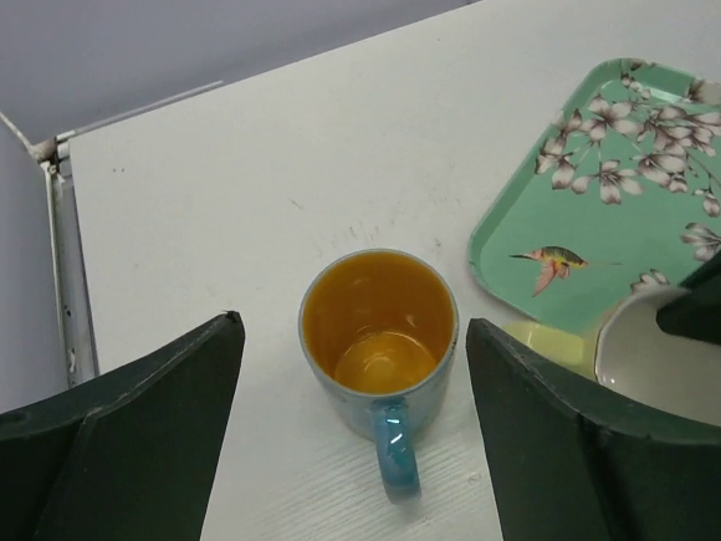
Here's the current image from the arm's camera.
1. How much more must the gripper move forward for its fingers to be level with the mug seen at <377, 315>, in inches? Return JSON.
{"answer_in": 4.3}
